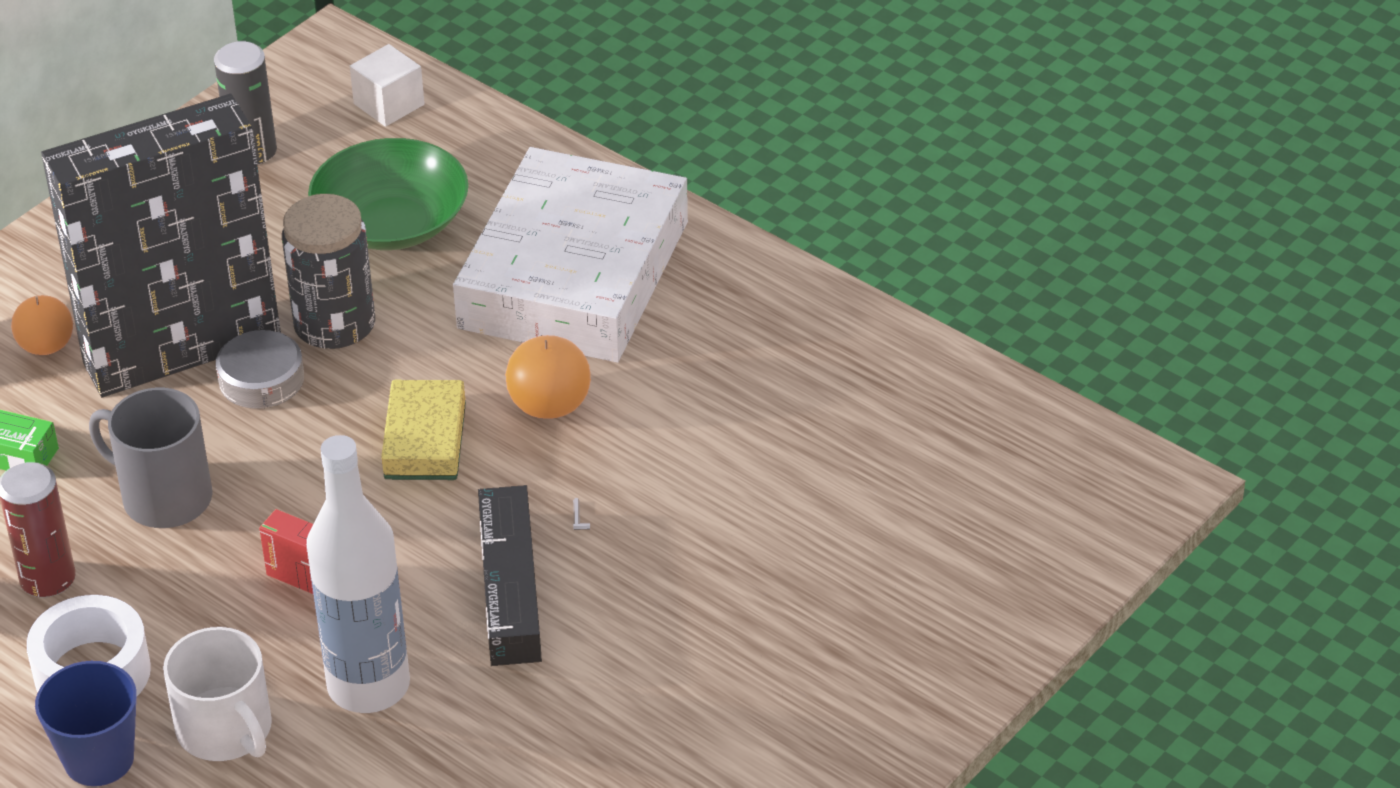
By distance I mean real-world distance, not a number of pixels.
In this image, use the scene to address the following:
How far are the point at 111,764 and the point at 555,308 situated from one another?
674 millimetres

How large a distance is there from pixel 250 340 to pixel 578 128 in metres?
1.664

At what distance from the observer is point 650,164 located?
4834 millimetres

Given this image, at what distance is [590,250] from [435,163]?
0.806ft

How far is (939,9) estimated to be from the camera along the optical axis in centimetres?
509.2

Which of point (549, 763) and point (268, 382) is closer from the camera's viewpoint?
point (549, 763)

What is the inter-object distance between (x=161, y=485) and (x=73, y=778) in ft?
1.050

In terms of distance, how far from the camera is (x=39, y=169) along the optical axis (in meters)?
3.761

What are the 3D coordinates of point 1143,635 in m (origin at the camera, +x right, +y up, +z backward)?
(0.559, -0.304, -4.155)

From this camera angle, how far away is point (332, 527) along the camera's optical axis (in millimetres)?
2841

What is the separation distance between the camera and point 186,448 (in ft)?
10.171

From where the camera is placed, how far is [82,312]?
10.548 ft

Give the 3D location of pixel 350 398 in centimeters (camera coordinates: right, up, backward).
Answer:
(-34.8, -0.4, -327.9)

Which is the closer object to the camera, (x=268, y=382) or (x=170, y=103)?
(x=268, y=382)

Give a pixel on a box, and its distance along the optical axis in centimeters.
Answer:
(572, 252), 333.9 centimeters

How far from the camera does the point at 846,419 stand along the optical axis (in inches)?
127.82

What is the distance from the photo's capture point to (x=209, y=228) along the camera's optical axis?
10.523 ft

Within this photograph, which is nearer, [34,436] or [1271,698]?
[34,436]
